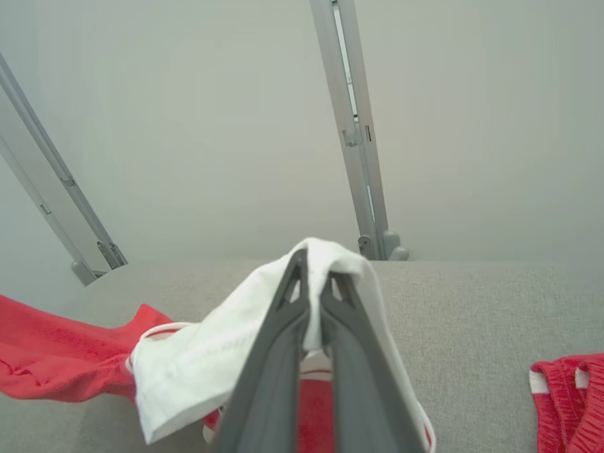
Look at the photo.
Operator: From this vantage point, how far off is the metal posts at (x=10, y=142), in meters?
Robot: 0.969
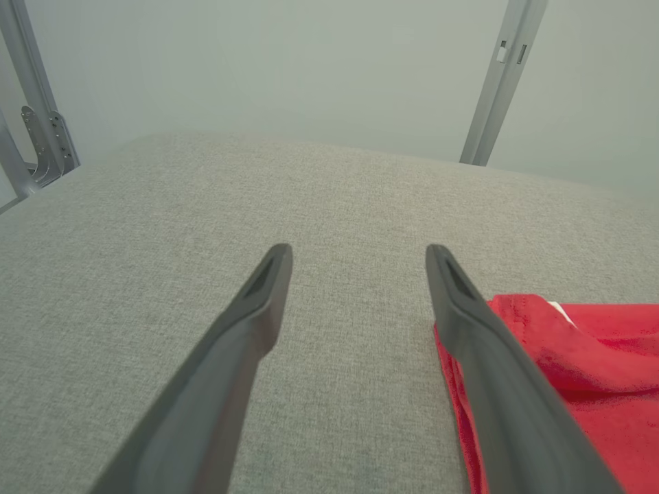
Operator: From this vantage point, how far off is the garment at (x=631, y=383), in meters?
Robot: 0.163
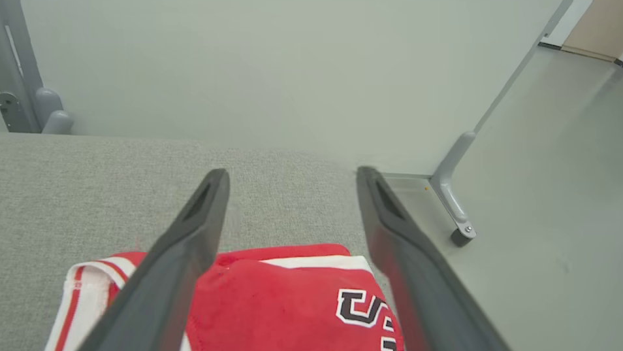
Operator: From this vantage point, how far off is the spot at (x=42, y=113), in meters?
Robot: 0.537
